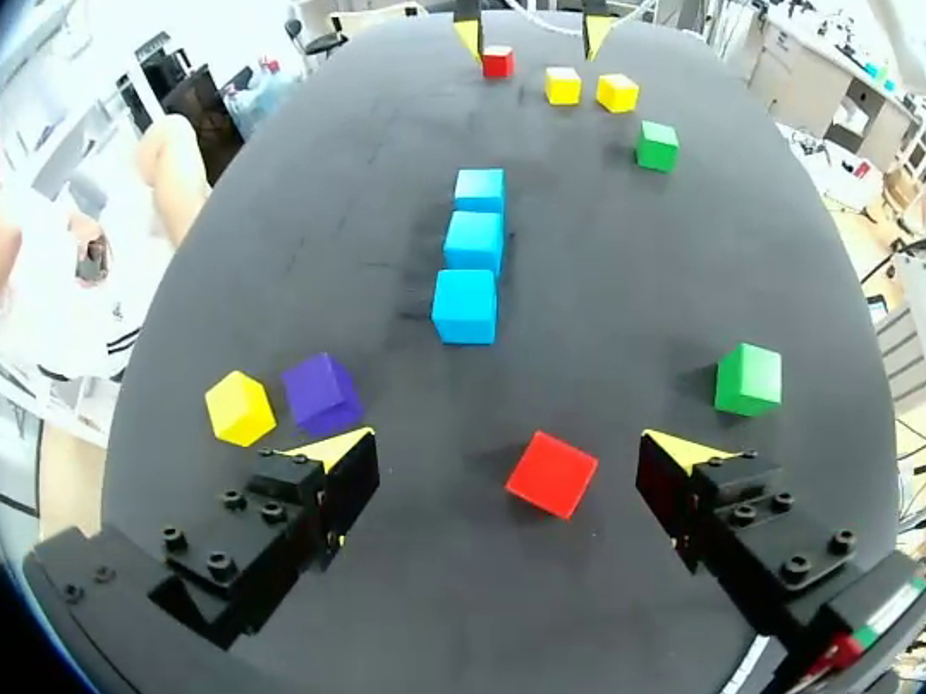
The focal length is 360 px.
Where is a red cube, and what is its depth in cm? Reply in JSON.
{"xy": [552, 474], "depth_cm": 14.1}
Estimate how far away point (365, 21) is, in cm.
108.8
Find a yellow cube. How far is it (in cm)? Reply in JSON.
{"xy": [239, 407], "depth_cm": 15.3}
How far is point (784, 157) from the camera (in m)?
0.30
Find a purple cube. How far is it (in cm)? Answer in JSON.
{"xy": [323, 402], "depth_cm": 15.8}
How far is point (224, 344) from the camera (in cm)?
20.5
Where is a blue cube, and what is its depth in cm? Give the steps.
Position in the image: (464, 303)
Opposite edges: (433, 307), (495, 307)
Size in the image = 495 - 433 = 62 px
Physical size: about 3.2 cm
Depth = focal length * physical size / size in the image = 360 * 3.2 / 62 = 18.6 cm
